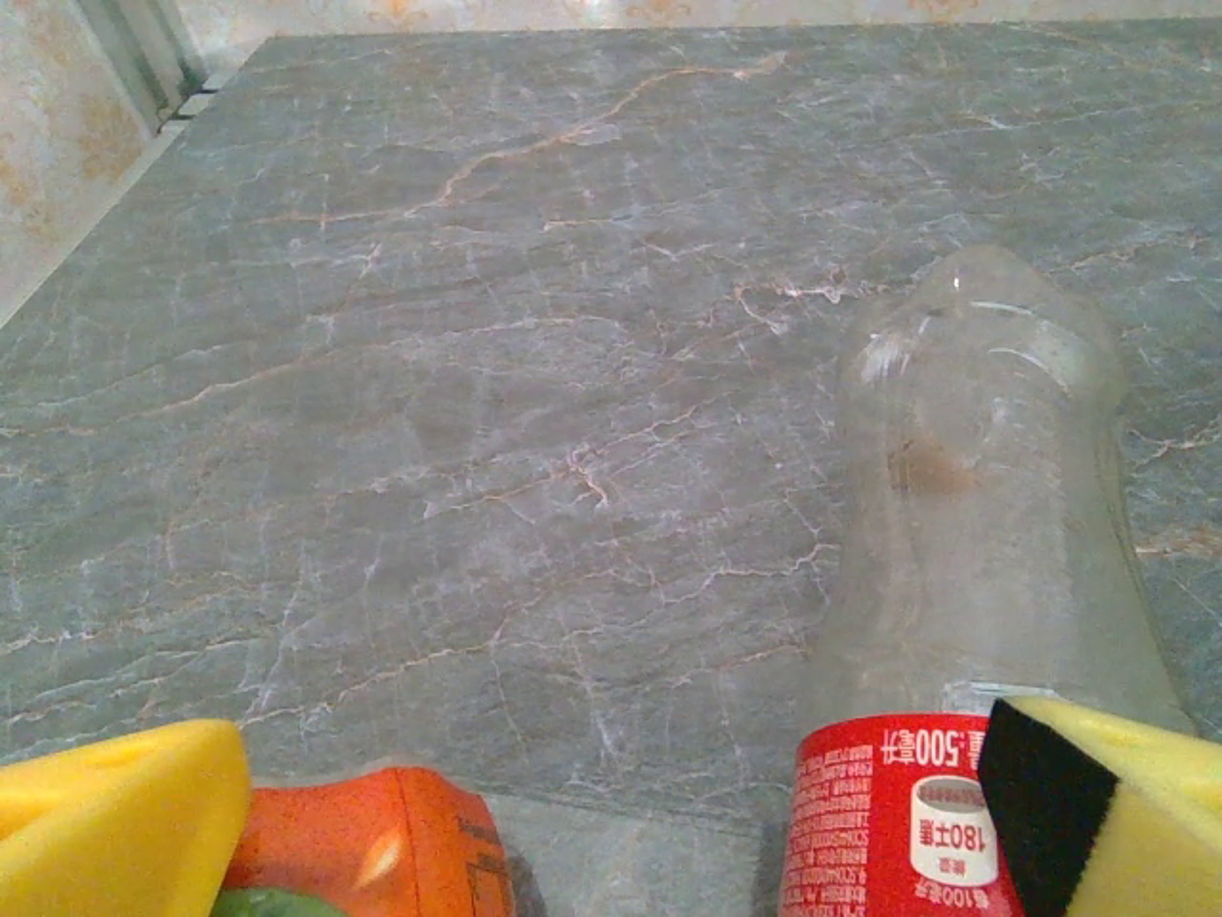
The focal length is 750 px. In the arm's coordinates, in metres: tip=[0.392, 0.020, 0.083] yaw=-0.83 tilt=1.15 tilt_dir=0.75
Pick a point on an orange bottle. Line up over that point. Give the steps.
Orange bottle: pixel (373, 841)
Where the gripper would land: (625, 869)
Offset right in the picture ≈ -0.036 m
Offset up in the picture ≈ -0.007 m (as if seen from straight overhead; perspective puts the point's pixel above the landing spot)
Picture right, in the arm's axes = (cos(yaw), sin(yaw)) = (cos(-0.83), sin(-0.83)) = (0.675, -0.738)
Picture up, in the arm's axes = (-sin(yaw), cos(yaw)) = (0.738, 0.675)
Move = offset right × picture right + offset up × picture up = -0.036 × (0.675, -0.738) + (-0.007) × (0.738, 0.675) = (-0.029, 0.022) m
Target = tip + move = (0.392, 0.020) + (-0.029, 0.022) = (0.363, 0.042) m
Distance to move = √((-0.029)² + 0.022²) = 0.036 m
Lined up already (within 0.02 m)? 0.036 ≥ 0.02, so no
